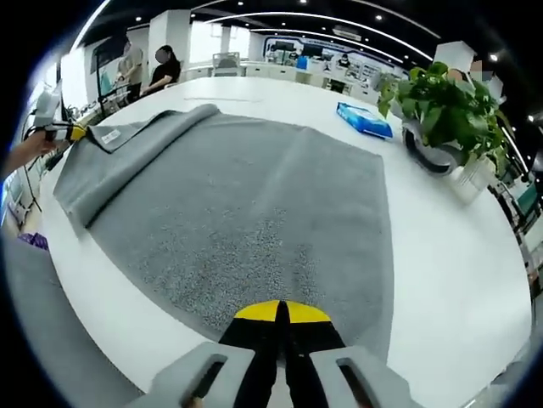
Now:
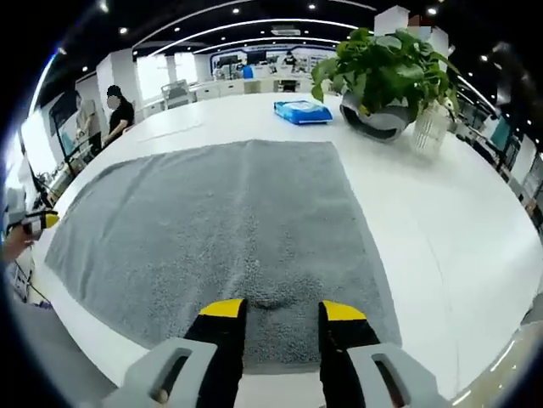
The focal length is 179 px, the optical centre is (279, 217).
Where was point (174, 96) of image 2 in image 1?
[224, 66]
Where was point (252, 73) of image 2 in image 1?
[306, 65]
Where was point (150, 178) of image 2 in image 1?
[203, 138]
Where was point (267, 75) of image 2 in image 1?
[321, 71]
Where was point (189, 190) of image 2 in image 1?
[254, 164]
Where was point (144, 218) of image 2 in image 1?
[194, 178]
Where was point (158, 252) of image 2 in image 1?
[211, 223]
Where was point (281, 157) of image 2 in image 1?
[349, 161]
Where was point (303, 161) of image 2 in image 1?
[369, 171]
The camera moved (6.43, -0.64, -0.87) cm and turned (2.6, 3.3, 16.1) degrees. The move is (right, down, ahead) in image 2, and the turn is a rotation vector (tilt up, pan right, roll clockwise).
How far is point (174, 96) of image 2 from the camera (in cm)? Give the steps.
In image 1: (224, 66)
Lens distortion: too large to triangulate
Depth by eye ~ 185.0 cm
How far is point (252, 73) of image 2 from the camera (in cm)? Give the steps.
In image 1: (306, 65)
Lens distortion: too large to triangulate
Depth by eye ~ 224.6 cm
